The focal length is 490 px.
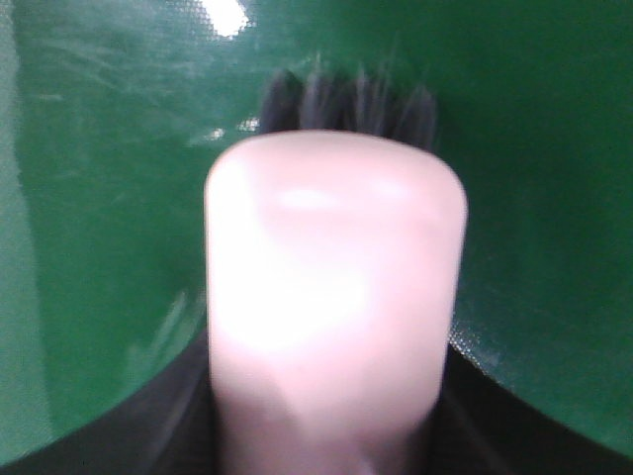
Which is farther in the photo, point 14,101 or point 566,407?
point 566,407

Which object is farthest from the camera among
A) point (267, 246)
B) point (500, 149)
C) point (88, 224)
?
point (88, 224)

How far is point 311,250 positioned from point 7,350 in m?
0.14

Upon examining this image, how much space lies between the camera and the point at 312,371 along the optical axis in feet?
0.27

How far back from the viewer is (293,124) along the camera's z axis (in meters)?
0.13

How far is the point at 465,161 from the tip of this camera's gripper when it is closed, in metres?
0.06

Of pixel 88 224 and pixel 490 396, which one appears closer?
pixel 490 396

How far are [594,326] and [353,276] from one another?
0.09 meters

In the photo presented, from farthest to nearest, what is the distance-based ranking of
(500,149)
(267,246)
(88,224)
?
(88,224) > (500,149) > (267,246)

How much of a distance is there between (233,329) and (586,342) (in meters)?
0.11

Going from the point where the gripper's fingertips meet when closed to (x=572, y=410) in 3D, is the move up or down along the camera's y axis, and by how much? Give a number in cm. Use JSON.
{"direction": "down", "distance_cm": 2.7}

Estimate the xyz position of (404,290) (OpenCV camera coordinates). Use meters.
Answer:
(0.015, 0.011, 0.082)

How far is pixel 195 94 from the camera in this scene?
0.12 metres

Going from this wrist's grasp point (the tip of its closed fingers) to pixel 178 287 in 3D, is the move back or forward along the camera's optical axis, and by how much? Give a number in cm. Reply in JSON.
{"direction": "forward", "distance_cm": 2.6}

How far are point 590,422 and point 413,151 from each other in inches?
4.66

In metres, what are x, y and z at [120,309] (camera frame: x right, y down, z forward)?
(-0.061, 0.027, 0.152)

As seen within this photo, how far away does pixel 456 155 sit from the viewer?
0.12 metres

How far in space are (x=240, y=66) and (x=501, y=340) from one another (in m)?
0.10

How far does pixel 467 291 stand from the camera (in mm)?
137

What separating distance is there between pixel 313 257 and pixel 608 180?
84mm

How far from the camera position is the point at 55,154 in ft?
0.43

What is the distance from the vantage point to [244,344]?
84mm

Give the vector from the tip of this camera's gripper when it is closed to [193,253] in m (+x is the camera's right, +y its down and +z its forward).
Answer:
(-0.036, -0.021, 0.021)

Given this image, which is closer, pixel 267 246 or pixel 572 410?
pixel 267 246

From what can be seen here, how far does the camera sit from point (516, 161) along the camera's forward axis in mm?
120

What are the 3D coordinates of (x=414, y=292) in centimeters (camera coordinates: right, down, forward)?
(1.7, 1.2, 8.3)

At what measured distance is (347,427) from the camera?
83 mm
